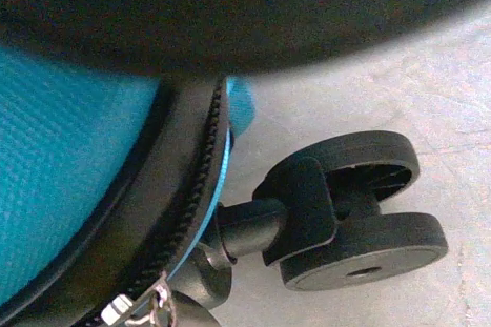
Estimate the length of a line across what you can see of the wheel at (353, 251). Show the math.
Physical size ≈ 5.1 cm
Opposite edges: (281, 266), (442, 234)
Size in pixels = √((442 - 281)² + (266 - 234)²) = 164 px
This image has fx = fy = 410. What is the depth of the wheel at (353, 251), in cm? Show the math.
Depth = focal length × physical size / size in pixels = 410 × 5.1 / 164 = 12.8 cm
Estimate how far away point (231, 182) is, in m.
0.20
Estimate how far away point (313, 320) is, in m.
0.17
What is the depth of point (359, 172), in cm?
13.5
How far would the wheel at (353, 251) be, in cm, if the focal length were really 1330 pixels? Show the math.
Depth = focal length × physical size / size in pixels = 1330 × 5.1 / 164 = 41.4 cm
